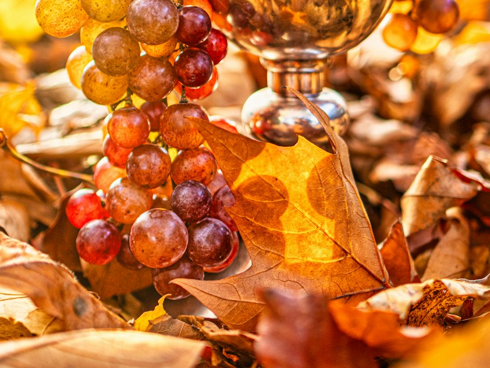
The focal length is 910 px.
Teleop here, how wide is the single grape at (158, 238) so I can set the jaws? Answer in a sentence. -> The single grape at (158, 238) is approximately 21mm in width.
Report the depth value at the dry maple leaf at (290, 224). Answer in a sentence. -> Relative to the camera, the dry maple leaf at (290, 224) sits at a depth of 306mm.
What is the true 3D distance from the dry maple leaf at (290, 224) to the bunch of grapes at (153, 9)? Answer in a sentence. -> The dry maple leaf at (290, 224) and the bunch of grapes at (153, 9) are 87mm apart.
